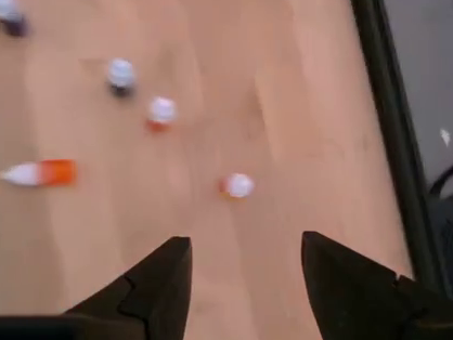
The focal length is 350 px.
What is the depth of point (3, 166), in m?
0.261
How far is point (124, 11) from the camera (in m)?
0.289
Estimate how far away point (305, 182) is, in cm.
30.7
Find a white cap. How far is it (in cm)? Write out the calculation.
Position in the image: (121, 75)
Edges: (121, 59), (121, 87)
Size in pixels = 87 − 59 = 28 px
Actual size ≈ 2.0 cm
Distance from the camera = focal length × actual size ÷ size in pixels = 350 × 2.0 ÷ 28 = 25.0 cm
